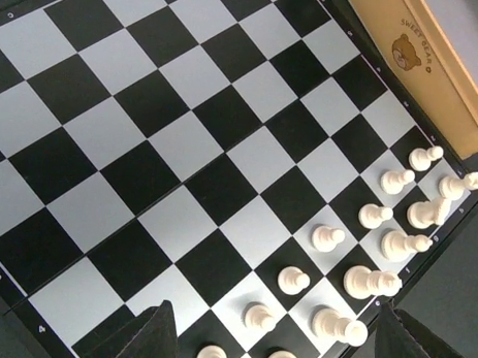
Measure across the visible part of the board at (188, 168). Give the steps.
Real size ≈ 26.8 cm
Edge pixels: (11, 315), (353, 34)
Apparent size = √((353 - 11)² + (315 - 34)²) = 443 px
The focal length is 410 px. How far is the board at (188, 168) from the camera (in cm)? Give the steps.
Distance from the camera = focal length × real size / apparent size = 410 × 26.8 / 443 = 24.8 cm
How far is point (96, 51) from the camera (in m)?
0.231
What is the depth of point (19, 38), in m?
0.219
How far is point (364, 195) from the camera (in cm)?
26.3
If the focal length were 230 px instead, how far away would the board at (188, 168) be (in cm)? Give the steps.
Distance from the camera = focal length × real size / apparent size = 230 × 26.8 / 443 = 13.9 cm
